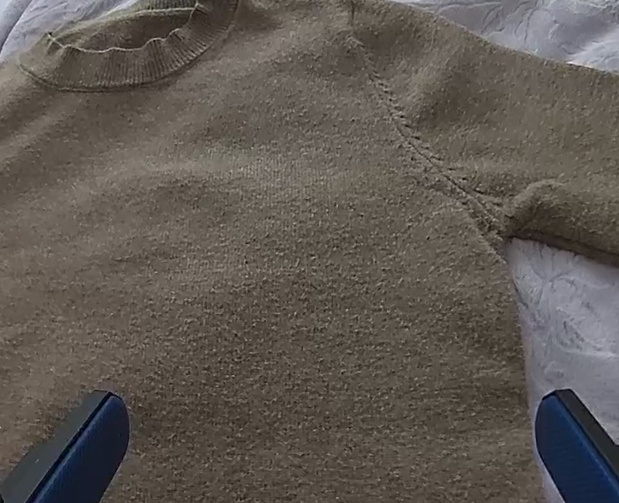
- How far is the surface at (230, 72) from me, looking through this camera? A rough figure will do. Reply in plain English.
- The distance between the lens and the surface at (230, 72) is 0.28 metres.
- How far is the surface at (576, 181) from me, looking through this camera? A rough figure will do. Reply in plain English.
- Measured from the camera, the surface at (576, 181) is 0.22 metres away.
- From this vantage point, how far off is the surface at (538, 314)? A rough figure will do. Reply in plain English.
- The depth of the surface at (538, 314) is 0.19 metres.
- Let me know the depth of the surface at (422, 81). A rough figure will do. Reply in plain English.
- The distance between the lens and the surface at (422, 81) is 0.26 metres.
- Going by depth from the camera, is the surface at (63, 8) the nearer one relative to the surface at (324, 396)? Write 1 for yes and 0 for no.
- 0
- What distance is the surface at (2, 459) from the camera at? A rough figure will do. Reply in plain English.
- The z-distance from the camera to the surface at (2, 459) is 0.16 metres.
